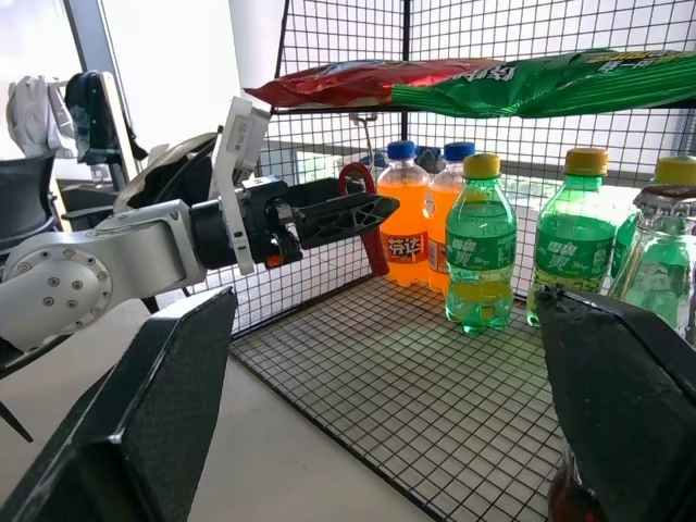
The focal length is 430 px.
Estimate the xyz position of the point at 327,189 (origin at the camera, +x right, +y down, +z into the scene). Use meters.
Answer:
(-0.011, -0.054, 0.330)

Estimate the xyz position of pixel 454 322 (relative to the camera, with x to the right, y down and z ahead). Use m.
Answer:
(0.104, 0.057, 0.394)

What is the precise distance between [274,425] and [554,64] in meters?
0.280

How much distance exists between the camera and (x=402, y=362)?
0.356m

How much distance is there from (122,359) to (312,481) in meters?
0.231

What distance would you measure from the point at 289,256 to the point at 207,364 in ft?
0.743

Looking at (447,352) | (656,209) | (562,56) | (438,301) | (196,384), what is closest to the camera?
(196,384)

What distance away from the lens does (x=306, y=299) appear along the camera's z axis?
0.470m

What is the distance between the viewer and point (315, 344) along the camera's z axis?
1.288 ft

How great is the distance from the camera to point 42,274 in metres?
0.247

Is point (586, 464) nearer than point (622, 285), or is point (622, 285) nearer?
point (586, 464)

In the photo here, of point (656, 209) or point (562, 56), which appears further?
point (562, 56)

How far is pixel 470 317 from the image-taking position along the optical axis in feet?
1.227

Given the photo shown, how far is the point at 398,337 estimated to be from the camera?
1.281 feet

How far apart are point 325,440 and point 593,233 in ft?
0.808

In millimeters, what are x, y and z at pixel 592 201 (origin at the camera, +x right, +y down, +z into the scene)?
(189, -44, 319)

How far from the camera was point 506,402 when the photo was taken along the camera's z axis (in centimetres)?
30.6

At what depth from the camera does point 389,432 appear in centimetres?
28.8

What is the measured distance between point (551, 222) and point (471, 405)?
0.155 metres

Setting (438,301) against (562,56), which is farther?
(438,301)

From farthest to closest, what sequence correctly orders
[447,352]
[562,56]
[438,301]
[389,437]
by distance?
1. [438,301]
2. [447,352]
3. [389,437]
4. [562,56]

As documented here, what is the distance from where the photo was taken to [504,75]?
0.212 meters

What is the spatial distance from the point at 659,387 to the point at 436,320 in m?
0.353
